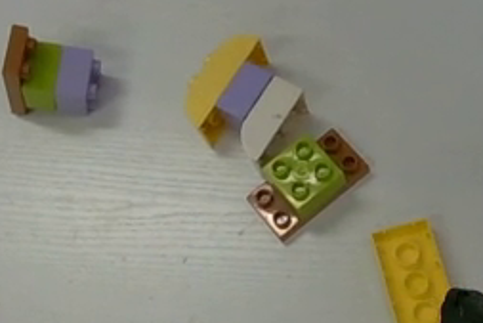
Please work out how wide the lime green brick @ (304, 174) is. 1.4 inches
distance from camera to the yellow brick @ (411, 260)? 15.4 inches
